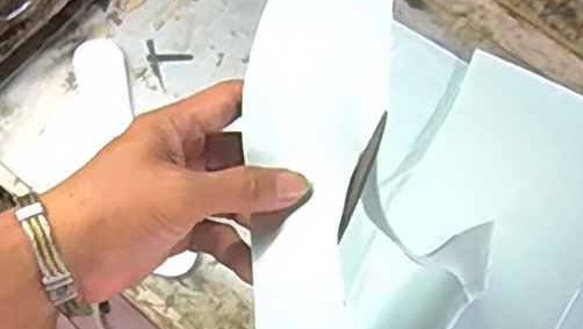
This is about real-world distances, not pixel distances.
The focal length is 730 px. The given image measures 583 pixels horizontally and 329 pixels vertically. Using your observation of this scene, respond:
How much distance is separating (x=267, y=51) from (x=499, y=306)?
1.146 feet

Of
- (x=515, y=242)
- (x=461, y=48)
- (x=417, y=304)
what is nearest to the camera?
(x=417, y=304)

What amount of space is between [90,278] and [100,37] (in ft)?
1.284

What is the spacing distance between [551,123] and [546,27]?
0.362 feet

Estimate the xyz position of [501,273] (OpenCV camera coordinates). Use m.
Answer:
(0.177, 0.093, 0.646)

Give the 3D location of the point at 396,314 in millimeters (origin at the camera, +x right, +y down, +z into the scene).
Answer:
(81, 117, 579)

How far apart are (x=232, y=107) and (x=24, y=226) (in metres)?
0.126

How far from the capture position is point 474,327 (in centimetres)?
61.5

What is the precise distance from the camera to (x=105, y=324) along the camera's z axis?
1.019 meters

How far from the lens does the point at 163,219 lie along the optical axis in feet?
1.109

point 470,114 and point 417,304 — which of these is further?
point 470,114

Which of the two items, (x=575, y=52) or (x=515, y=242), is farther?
(x=575, y=52)

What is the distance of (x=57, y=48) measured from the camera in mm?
678

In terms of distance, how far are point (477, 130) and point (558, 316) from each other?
0.177 meters

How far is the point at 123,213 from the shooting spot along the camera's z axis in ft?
1.097

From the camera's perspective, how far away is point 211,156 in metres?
0.399

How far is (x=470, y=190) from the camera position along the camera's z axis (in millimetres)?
676

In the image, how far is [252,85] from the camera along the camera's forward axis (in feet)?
1.295

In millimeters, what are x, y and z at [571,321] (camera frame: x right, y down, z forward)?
(230, 130, 635)

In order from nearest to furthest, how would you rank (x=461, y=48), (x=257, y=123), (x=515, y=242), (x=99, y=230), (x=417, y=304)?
(x=99, y=230) → (x=257, y=123) → (x=417, y=304) → (x=515, y=242) → (x=461, y=48)

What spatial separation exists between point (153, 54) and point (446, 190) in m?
0.298

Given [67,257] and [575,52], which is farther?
[575,52]

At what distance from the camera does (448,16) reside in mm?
752
